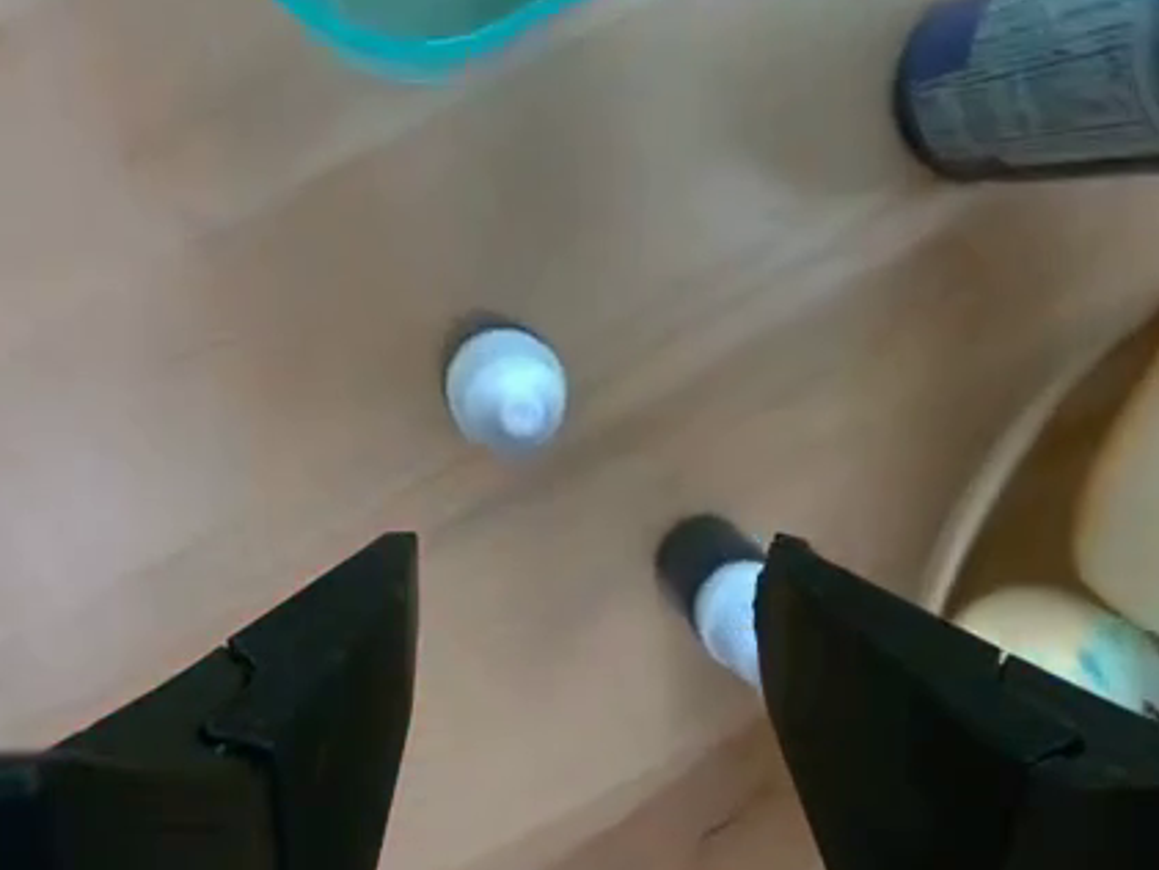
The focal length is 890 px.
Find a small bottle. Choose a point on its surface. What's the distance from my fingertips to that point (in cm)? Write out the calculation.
Where the fingertips would meet: pixel (604, 584), depth ~ 11.0 cm
Small bottle: pixel (505, 381), depth ~ 12.0 cm
Forward = object depth - fingertip depth = 12.0 - 11.0 = 1.0 cm
Right of the fingertips ~ -1.2 cm
Down from the fingertips ~ -2.5 cm
Distance = sqrt(forward**2 + right**2 + down**2) = sqrt(1.0**2 + (-1.2)**2 + (-2.5)**2) = 2.9 cm
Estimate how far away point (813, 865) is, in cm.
19.5
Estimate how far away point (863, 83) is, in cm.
15.7
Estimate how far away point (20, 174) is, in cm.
14.4
